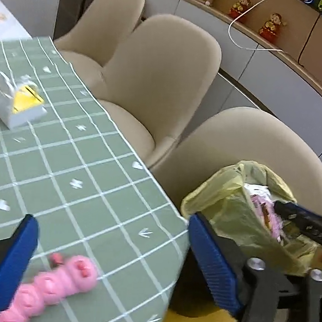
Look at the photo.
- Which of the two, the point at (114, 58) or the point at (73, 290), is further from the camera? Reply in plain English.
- Looking at the point at (114, 58) and the point at (73, 290), the one further back is the point at (114, 58).
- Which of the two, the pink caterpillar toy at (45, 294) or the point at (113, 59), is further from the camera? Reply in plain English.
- Looking at the pink caterpillar toy at (45, 294) and the point at (113, 59), the one further back is the point at (113, 59).
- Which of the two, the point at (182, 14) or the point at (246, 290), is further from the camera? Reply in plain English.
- Looking at the point at (182, 14) and the point at (246, 290), the one further back is the point at (182, 14).
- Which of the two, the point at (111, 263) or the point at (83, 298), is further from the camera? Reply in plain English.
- Looking at the point at (111, 263) and the point at (83, 298), the one further back is the point at (111, 263).
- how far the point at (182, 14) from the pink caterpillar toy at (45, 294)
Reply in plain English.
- The estimated distance from the pink caterpillar toy at (45, 294) to the point at (182, 14) is 106.9 centimetres.
